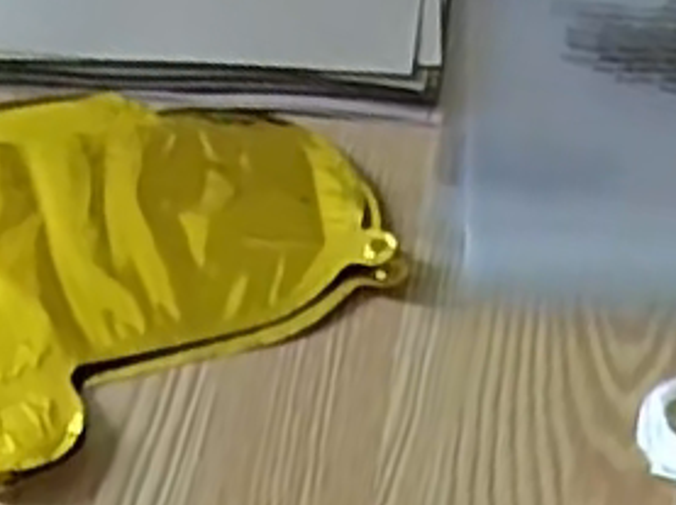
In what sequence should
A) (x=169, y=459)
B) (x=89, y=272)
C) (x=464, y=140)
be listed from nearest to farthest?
(x=169, y=459) < (x=89, y=272) < (x=464, y=140)

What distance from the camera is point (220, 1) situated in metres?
0.605

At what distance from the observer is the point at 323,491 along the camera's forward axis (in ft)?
1.395

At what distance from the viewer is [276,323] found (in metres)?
0.475

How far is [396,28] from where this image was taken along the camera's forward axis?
0.585 m

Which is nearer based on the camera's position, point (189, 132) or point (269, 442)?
point (269, 442)

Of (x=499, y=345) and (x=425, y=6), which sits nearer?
(x=499, y=345)

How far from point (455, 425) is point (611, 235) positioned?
0.354 ft

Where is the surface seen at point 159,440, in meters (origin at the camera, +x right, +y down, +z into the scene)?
(-0.058, 0.061, 0.440)

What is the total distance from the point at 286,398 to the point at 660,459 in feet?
0.396

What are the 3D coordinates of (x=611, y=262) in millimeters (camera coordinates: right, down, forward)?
(98, 4, 496)

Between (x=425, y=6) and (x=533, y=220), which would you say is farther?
(x=425, y=6)

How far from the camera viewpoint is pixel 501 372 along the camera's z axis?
18.06 inches

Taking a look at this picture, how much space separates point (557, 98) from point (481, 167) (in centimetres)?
5.2

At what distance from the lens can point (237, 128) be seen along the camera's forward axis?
0.547 meters

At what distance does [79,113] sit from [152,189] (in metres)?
0.060

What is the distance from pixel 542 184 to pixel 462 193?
0.105ft

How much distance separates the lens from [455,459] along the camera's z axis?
1.425 ft

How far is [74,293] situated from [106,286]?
1.1 centimetres

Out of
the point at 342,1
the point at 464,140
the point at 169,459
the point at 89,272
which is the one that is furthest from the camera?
the point at 342,1

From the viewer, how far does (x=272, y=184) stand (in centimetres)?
51.7

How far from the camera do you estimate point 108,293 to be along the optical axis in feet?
1.585

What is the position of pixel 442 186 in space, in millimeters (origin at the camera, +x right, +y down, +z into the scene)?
(40, -25, 524)
